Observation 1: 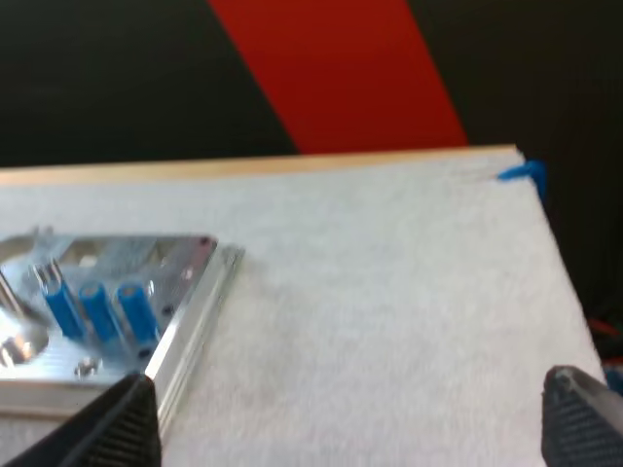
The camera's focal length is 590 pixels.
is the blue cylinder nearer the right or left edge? left
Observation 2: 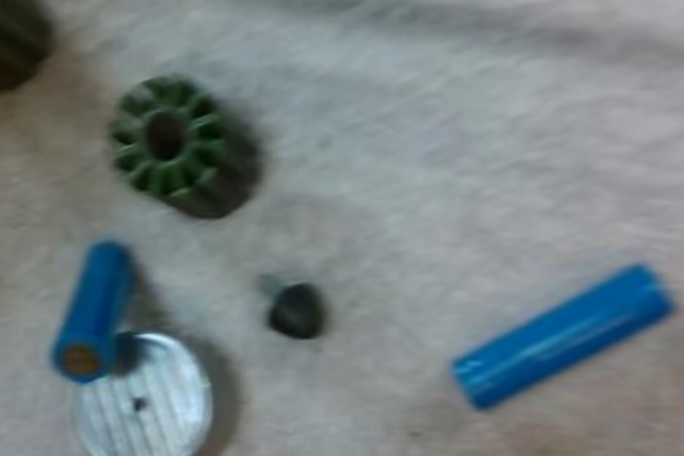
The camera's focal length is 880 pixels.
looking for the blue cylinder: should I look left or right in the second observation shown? right
